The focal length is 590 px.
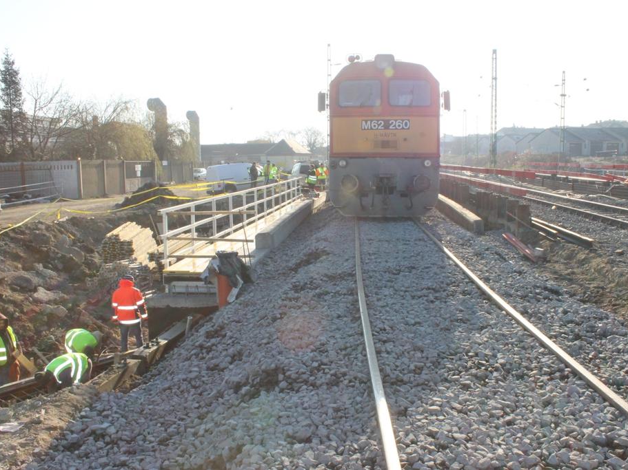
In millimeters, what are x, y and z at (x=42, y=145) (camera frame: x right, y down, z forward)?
(-16708, -5516, 36871)

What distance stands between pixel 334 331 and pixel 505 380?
1.91 meters

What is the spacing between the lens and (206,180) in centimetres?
3537

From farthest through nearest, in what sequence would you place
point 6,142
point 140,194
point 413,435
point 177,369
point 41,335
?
point 6,142 > point 140,194 > point 41,335 > point 177,369 > point 413,435

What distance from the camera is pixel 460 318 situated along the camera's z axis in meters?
6.67

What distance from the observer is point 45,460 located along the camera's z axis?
14.8 ft

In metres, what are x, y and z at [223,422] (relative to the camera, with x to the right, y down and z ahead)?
(-0.71, 1.47, 4.68)

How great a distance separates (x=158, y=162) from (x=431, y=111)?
2986 centimetres

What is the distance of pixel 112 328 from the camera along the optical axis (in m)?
13.7

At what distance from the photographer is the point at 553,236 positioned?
41.5 ft

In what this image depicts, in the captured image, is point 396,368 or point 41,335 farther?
point 41,335

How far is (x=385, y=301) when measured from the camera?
732 cm

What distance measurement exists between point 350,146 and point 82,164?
2069 cm

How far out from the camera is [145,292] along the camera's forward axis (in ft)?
38.6

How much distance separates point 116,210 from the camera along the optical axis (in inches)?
926

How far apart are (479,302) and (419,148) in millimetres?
7292

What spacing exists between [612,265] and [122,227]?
1462 centimetres

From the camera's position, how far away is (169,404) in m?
5.60

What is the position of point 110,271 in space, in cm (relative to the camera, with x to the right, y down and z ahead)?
(-566, 102, 1664)

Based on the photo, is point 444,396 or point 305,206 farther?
point 305,206

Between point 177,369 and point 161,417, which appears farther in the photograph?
point 177,369

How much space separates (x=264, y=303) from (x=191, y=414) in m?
2.87

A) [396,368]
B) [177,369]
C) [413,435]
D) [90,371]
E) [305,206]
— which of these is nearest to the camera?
[413,435]
